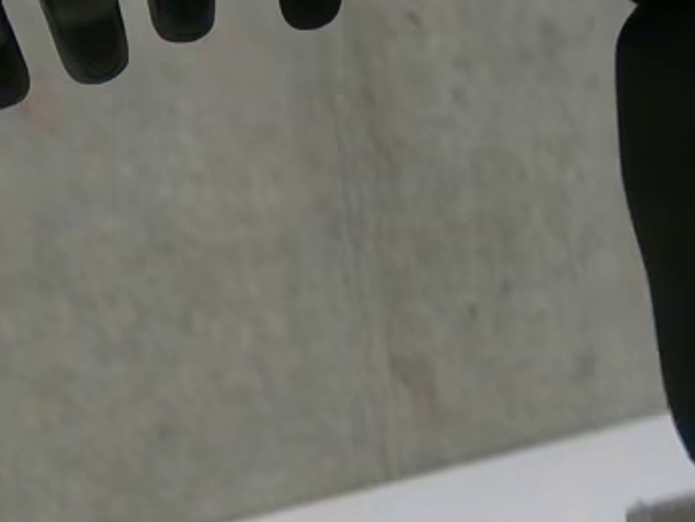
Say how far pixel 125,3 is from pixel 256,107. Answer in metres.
approx. 0.132m
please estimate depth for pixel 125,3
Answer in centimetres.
approx. 65.1cm
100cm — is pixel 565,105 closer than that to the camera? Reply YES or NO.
YES
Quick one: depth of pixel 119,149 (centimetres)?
approx. 66.5cm
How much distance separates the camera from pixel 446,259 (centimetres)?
approx. 74.7cm
